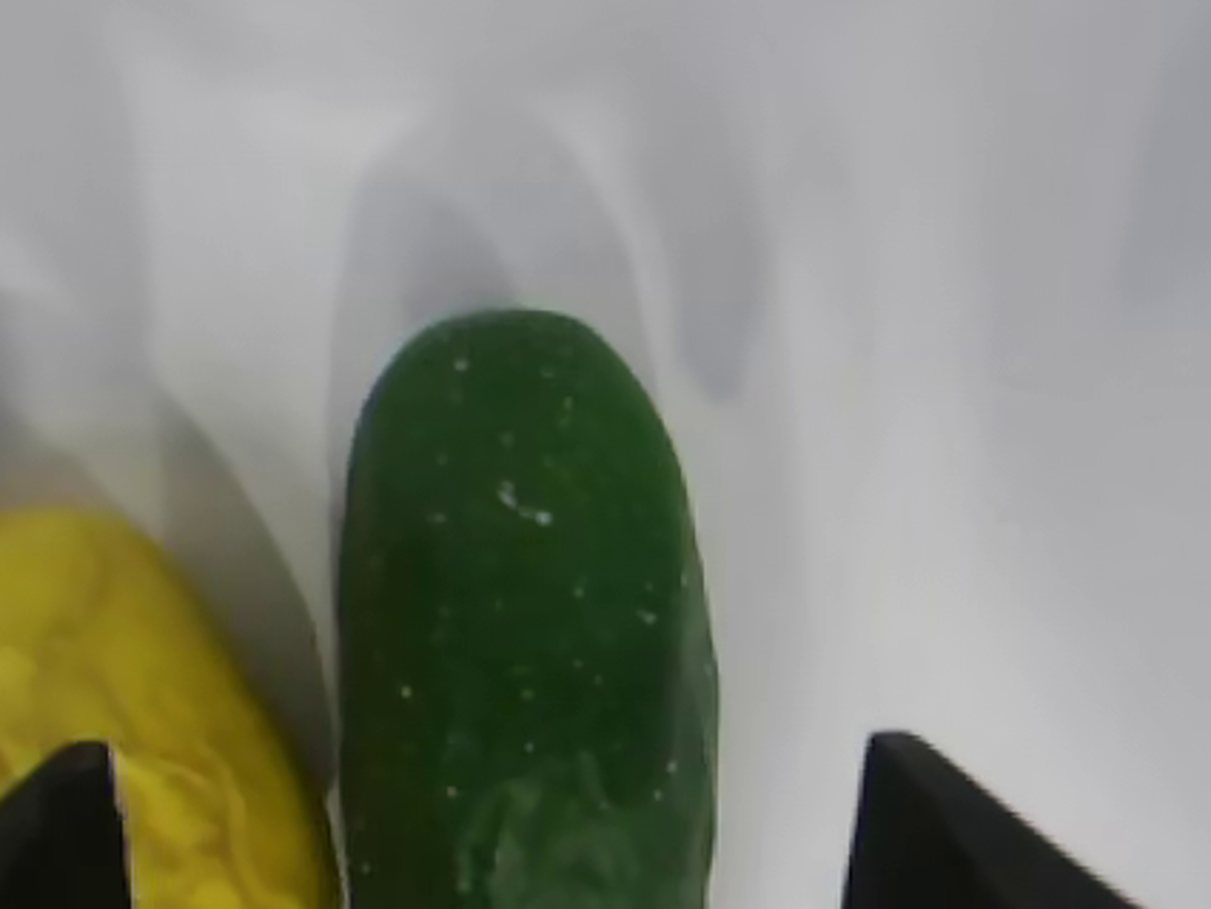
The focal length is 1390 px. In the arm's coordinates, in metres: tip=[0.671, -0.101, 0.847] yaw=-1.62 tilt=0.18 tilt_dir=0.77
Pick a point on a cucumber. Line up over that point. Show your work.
Cucumber: at (517, 822)
Spot straight below the gripper: (495, 767)
Error right in the image ~ 0.002 m
Error up in the image ~ -0.005 m
Image right, in the arm's axes = (cos(yaw), sin(yaw)) = (cos(-1.62), sin(-1.62)) = (-0.049, -0.999)
Image up, in the arm's axes = (-sin(yaw), cos(yaw)) = (0.999, -0.049)
Move = error right * image right + error up * image up = 0.002 * (-0.049, -0.999) + (-0.005) * (0.999, -0.049) = (-0.005, -0.002) m
Goal = tip + move = (0.671, -0.101) + (-0.005, -0.002) = (0.666, -0.103) m
Distance to move = sqrt((-0.005)**2 + (-0.002)**2) = 0.005 m
Lined up already (within 0.02 m)? 0.005 < 0.02, so yes
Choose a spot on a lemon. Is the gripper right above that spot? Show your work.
Lemon: at (203, 876)
Spot straight below the gripper: (495, 767)
Error right in the image ~ -0.030 m
Error up in the image ~ -0.017 m
Image right, in the arm's axes = (cos(yaw), sin(yaw)) = (cos(-1.62), sin(-1.62)) = (-0.049, -0.999)
Image up, in the arm's axes = (-sin(yaw), cos(yaw)) = (0.999, -0.049)
Move = error right * image right + error up * image up = -0.030 * (-0.049, -0.999) + (-0.017) * (0.999, -0.049) = (-0.016, 0.031) m
Goal = tip + move = (0.671, -0.101) + (-0.016, 0.031) = (0.655, -0.070) m
Distance to move = sqrt((-0.016)**2 + 0.031**2) = 0.035 m
Lined up (within 0.02 m)? 0.035 >= 0.02, so no
